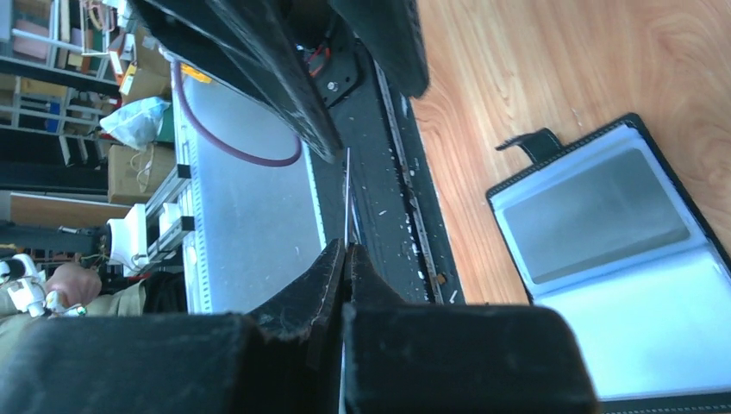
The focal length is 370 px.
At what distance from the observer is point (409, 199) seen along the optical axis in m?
0.342

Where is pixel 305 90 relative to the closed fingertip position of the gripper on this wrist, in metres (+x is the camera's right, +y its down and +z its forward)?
(-0.011, -0.052, -0.039)

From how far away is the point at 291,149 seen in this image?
474 millimetres

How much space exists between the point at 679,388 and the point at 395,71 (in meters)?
0.207

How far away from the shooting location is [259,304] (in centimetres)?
51.9

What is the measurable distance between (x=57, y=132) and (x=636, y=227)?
19.316 ft

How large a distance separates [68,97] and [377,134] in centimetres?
554.8

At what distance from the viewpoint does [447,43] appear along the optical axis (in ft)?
1.020

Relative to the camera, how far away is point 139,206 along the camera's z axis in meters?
0.921

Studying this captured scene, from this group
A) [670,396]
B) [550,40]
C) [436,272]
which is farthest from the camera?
[436,272]

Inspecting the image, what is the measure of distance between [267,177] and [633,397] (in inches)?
17.62

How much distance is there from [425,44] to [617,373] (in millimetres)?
280

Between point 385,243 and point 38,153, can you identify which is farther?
point 38,153

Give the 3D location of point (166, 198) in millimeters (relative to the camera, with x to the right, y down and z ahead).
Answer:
(-435, -14, 821)

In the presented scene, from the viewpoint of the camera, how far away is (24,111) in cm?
434.8

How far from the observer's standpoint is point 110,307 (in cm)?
99.5

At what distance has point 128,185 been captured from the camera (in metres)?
3.437

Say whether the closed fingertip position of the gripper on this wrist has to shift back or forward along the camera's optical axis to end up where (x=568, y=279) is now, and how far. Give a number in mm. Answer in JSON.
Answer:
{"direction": "forward", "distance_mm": 75}

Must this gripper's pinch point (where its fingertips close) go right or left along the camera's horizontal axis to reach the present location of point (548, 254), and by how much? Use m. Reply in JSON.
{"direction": "right", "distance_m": 0.124}

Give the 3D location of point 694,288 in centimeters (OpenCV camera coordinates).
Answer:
(16.6, 4.2, 18.3)

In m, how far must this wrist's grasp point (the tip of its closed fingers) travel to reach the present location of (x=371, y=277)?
0.046

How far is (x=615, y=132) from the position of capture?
0.703 ft

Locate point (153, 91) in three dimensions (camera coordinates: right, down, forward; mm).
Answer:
(-1623, -882, 2864)

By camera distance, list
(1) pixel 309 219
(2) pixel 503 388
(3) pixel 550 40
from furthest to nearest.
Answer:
(1) pixel 309 219
(3) pixel 550 40
(2) pixel 503 388

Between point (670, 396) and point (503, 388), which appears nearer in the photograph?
point (503, 388)

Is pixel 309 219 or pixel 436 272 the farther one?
pixel 309 219

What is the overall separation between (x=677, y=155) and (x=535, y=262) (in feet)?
0.313
